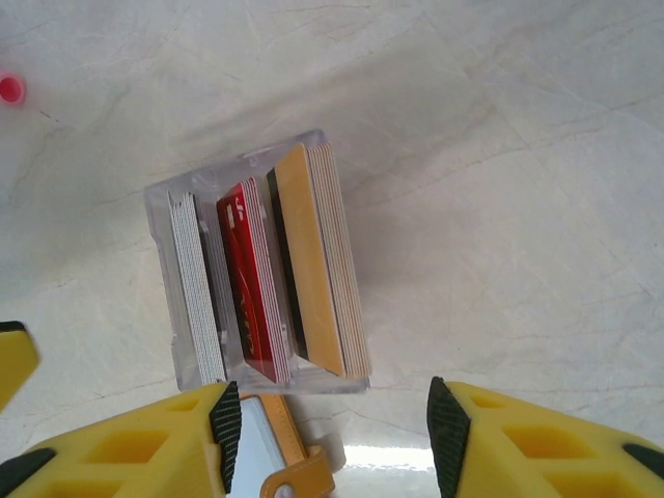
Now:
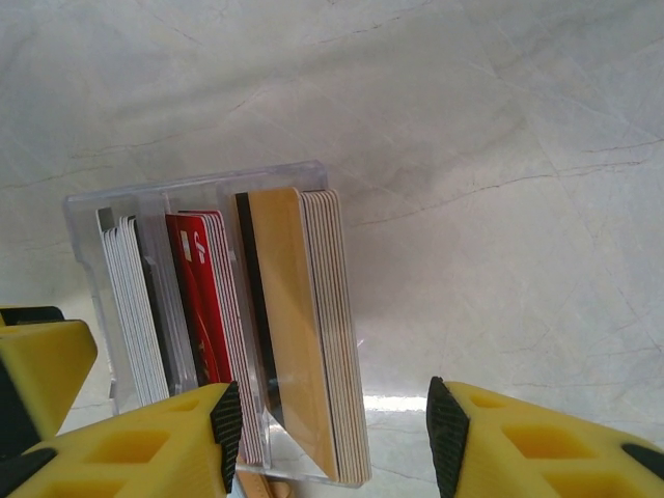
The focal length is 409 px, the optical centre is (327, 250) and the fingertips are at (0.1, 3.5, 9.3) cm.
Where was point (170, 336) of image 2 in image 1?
[220, 296]
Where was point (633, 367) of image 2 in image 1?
[627, 312]
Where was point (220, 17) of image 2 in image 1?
[257, 60]
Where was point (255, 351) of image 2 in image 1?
[285, 300]
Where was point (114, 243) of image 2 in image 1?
[179, 214]
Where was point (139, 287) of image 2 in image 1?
[196, 249]
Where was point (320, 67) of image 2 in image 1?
[331, 87]
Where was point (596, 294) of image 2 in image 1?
[579, 246]
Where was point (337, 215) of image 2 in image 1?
[332, 163]
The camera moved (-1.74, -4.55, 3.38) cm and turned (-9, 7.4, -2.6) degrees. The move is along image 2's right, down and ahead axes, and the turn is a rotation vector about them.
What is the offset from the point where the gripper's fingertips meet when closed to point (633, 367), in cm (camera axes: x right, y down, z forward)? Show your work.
In image 1: (627, 312)
Lens distortion: small
With the camera's turn undone = (627, 312) rotated by (9, -7.4, 2.6) degrees = (548, 256)
Disparity in y = 256 − 367 = -111 px
Pixels from centre = 256 − 250 = 6 px
Depth = (focal length × move down − pixels from centre × move ahead) / disparity = (409 × (-4.55) − 6 × 3.38) / (-111) = (-1860.95 − 20.28) / (-111) = -1881.23 / (-111) = 16.9 cm
Right of the camera ≈ 12.8 cm
Down from the camera ≈ 4.9 cm
From the fingertips = (right, down, depth) − fingertips = (12.8, 4.9, 16.9) − (0.1, 3.5, 9.3) = (12.7, 1.4, 7.6) cm
Between the fingers? no
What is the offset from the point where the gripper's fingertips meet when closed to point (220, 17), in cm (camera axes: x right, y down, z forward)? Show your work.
In image 1: (257, 60)
Lens distortion: small
With the camera's turn undone = (257, 60) rotated by (9, -7.4, 2.6) degrees = (203, -38)
Disparity in y = -38 − 17 = -55 px
Pixels from centre = -38 − 250 = -288 px
Depth = (focal length × move down − pixels from centre × move ahead) / disparity = (409 × (-4.55) − (-288) × 3.38) / (-55) = (-1860.95 − (-973.44)) / (-55) = -887.51 / (-55) = 16.1 cm
Right of the camera = (x − centre x) × depth / focal length = (220 − 327) × 16.1 / 409 = -4.2 cm
Down from the camera = (y − centre y) × depth / focal length = (17 − 250) × 16.1 / 409 = -9.2 cm
From the fingertips = (right, down, depth) − fingertips = (-4.2, -9.2, 16.1) − (0.1, 3.5, 9.3) = (-4.3, -12.7, 6.8) cm
Between the fingers? no
